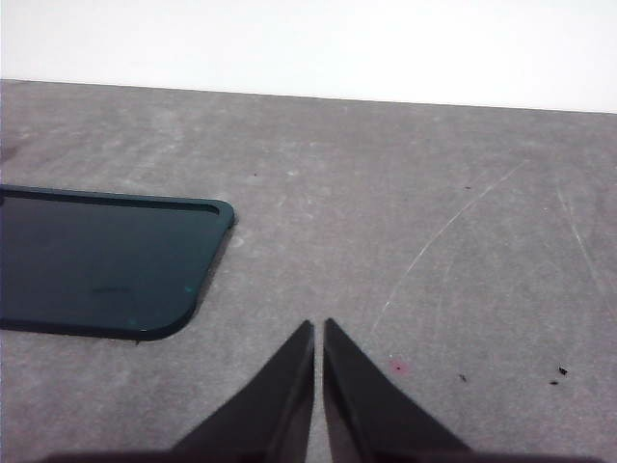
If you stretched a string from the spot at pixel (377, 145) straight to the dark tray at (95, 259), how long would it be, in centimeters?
35.3cm

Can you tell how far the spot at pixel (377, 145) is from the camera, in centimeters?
54.9cm

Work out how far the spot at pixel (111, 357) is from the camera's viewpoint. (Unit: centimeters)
25.7cm

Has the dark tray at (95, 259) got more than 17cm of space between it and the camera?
Yes

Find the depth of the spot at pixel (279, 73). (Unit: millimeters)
682mm

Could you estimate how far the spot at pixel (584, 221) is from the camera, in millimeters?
411mm

